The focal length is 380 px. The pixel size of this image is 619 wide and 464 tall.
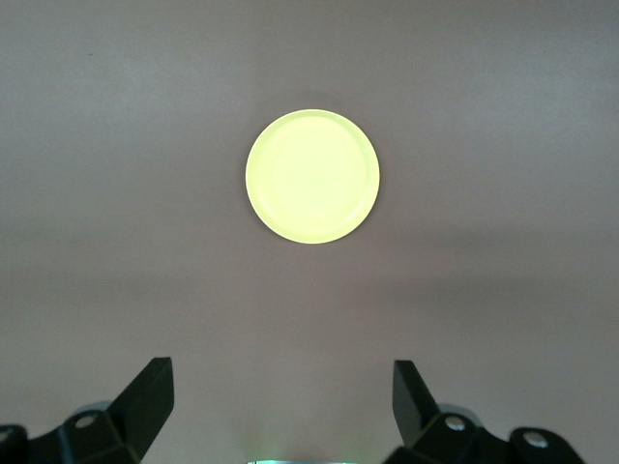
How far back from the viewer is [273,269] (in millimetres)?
566

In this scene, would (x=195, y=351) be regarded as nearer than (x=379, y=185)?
No

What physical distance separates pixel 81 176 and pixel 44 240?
4.63 inches

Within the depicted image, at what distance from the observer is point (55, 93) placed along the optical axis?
1.688ft

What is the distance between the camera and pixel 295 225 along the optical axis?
0.544m

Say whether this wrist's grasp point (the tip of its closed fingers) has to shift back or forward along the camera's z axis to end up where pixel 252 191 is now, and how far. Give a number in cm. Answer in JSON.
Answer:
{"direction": "forward", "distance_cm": 36.6}

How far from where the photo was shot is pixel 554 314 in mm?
574

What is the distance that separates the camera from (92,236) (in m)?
0.558

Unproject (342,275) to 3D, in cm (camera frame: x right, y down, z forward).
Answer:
(4.7, 6.3, 56.6)

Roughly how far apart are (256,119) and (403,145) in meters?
0.209

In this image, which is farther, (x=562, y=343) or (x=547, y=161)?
(x=562, y=343)

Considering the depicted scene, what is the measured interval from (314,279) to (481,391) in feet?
1.084

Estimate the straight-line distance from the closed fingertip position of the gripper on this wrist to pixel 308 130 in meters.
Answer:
0.406

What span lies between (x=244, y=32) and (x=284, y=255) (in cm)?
31.3

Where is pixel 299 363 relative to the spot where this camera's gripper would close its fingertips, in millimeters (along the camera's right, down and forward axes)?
(-9, 149, 435)

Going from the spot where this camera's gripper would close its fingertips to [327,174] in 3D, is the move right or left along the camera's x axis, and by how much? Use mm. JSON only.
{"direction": "right", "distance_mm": 33}

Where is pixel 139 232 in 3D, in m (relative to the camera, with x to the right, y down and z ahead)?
(-0.257, -0.002, 0.556)

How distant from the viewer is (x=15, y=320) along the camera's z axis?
588 mm

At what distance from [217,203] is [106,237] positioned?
0.177m

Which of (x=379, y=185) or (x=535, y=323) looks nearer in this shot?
(x=379, y=185)

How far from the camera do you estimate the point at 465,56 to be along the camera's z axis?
1.639 ft

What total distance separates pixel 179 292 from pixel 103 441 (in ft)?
1.645

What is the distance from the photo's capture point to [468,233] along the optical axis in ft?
1.804

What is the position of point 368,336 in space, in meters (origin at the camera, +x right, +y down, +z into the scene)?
(0.088, 0.162, 0.587)

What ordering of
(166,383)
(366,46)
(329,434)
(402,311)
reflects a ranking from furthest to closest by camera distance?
1. (329,434)
2. (402,311)
3. (366,46)
4. (166,383)

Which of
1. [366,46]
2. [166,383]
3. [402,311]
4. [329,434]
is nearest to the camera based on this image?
[166,383]

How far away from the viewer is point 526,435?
9.8cm
